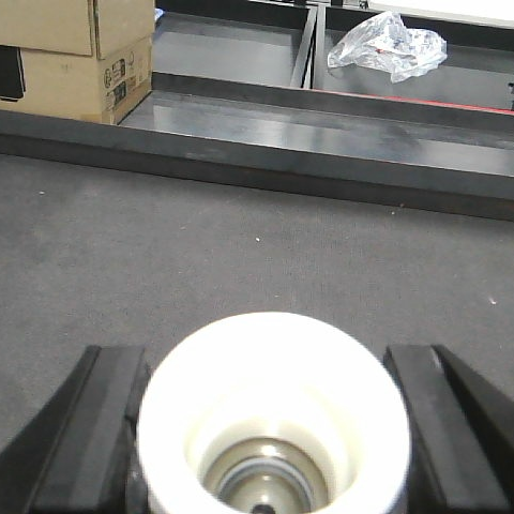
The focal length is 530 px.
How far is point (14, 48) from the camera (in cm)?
74.3
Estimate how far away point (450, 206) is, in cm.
81.9
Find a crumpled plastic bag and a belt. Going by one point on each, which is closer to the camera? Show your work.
Crumpled plastic bag: at (387, 44), depth: about 146.1 cm
Belt: at (81, 246), depth: about 69.3 cm
Comparison: 69.3 < 146.1
Answer: belt
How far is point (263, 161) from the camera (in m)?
0.80
